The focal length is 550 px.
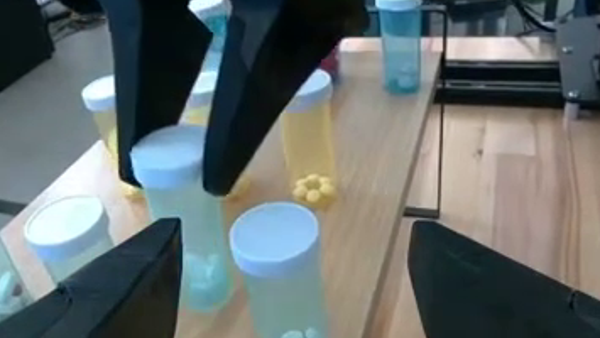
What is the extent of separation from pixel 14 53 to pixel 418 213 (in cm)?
311.3

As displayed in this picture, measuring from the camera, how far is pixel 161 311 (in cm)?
8.7

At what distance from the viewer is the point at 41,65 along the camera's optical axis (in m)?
3.160

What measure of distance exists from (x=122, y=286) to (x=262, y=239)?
8.4 cm

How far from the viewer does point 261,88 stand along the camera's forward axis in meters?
0.164

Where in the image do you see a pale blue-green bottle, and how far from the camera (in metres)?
(200, 240), 0.182 metres

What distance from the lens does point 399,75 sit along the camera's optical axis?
33.6 centimetres

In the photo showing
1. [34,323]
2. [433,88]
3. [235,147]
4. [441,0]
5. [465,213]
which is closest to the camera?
[34,323]

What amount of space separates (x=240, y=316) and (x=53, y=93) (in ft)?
9.475

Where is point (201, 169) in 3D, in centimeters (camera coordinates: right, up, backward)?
(-3.1, 0.0, -16.8)

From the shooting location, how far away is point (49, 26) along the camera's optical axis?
11.867 ft

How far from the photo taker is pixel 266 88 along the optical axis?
6.54 inches

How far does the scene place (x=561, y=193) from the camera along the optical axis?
1.527 ft

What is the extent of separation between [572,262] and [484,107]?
22.9 centimetres

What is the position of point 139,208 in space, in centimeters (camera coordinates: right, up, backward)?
(-8.1, -2.0, -27.1)

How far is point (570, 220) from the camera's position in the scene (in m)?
0.438

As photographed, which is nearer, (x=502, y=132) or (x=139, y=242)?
(x=139, y=242)

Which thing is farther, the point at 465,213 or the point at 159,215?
the point at 465,213
